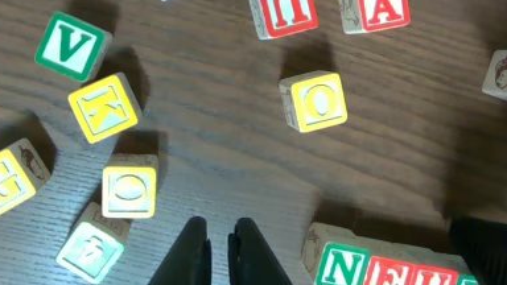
As the camera sees it, getting the yellow cube at pixel (103, 103) to the yellow-topped end cube at pixel (312, 90) takes a move of 4.6 inches to the right, 0.3 inches up and 0.4 inches forward.
For the green cube at pixel (74, 44) to get to the yellow-topped end cube at pixel (312, 90), it must be dragged across the image to the right.
Vertical direction in the photo, the green cube at pixel (74, 44) to the yellow cube at pixel (103, 103): down.
